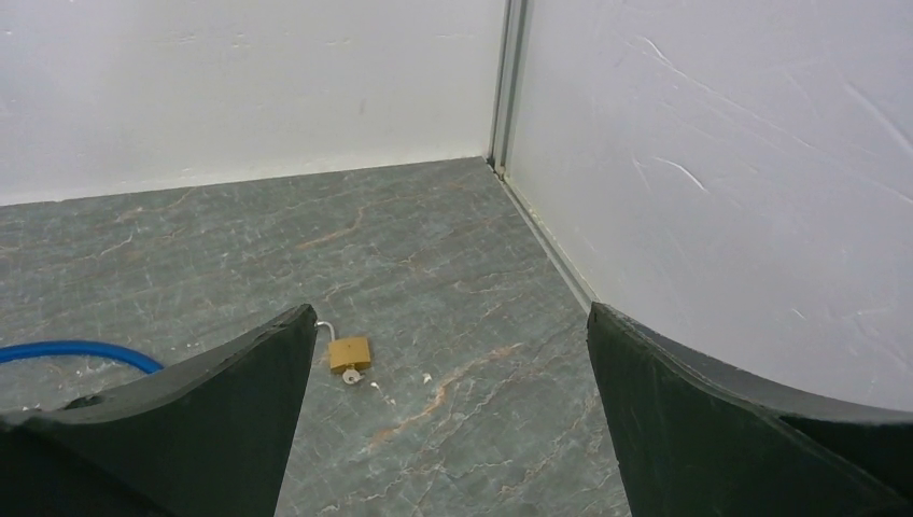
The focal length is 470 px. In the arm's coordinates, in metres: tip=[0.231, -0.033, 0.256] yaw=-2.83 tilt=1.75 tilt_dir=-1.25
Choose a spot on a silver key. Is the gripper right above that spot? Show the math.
Silver key: pixel (349, 373)
Spot straight below the gripper: below the picture
Offset right in the picture: about -0.082 m
Offset up in the picture: about 0.147 m
Picture right, in the arm's axes = (cos(yaw), sin(yaw)) = (cos(-2.83), sin(-2.83)) = (-0.952, -0.307)
Picture up, in the arm's axes = (-sin(yaw), cos(yaw)) = (0.307, -0.952)
Move = offset right * picture right + offset up * picture up = -0.082 * (-0.952, -0.307) + 0.147 * (0.307, -0.952) = (0.123, -0.115) m
New position = tip + move = (0.231, -0.033) + (0.123, -0.115) = (0.354, -0.148) m
Distance to move = sqrt(0.123^2 + (-0.115)^2) = 0.168 m
Lined up (within 0.02 m)? 0.168 >= 0.02, so no
